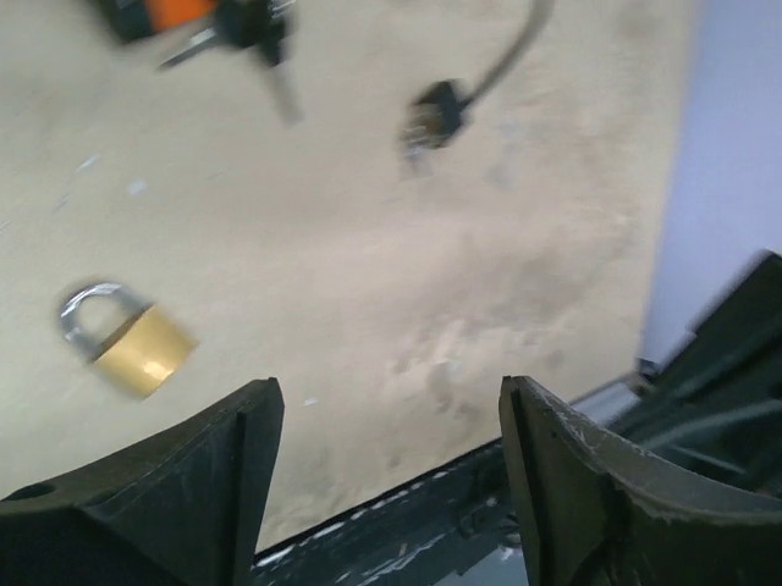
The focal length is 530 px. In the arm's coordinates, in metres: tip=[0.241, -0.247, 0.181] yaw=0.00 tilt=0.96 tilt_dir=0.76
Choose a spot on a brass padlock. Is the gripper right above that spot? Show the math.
Brass padlock: at (148, 347)
Where the gripper would land: (165, 293)
Error right in the image ~ -0.014 m
Error up in the image ~ -0.022 m
Image right, in the arm's axes = (cos(yaw), sin(yaw)) = (cos(0.00), sin(0.00)) = (1.000, 0.000)
Image up, in the arm's axes = (-sin(yaw), cos(yaw)) = (0.000, 1.000)
Move = error right * image right + error up * image up = -0.014 * (1.000, 0.000) + (-0.022) * (0.000, 1.000) = (-0.014, -0.022) m
Goal = tip + move = (0.241, -0.247) + (-0.014, -0.022) = (0.227, -0.269) m
Distance to move = sqrt((-0.014)**2 + (-0.022)**2) = 0.026 m
Lined up (within 0.02 m)? 0.026 >= 0.02, so no
